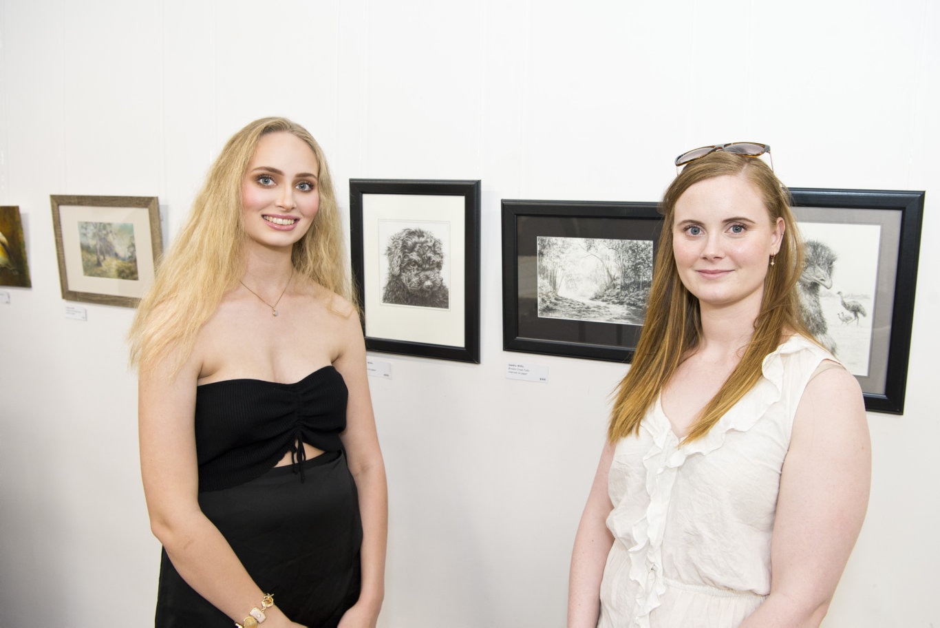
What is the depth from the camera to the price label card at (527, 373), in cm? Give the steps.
Edge pixels: (506, 370), (548, 374)
Physical size parallel to the image plane ≈ 15.8 cm
Size in pixels = √((548 − 506)² + (374 − 370)²) = 42 px
Focal length ≈ 690 px
Distance = focal length × physical size / size in pixels = 690 × 15.8 / 42 = 259.6 cm
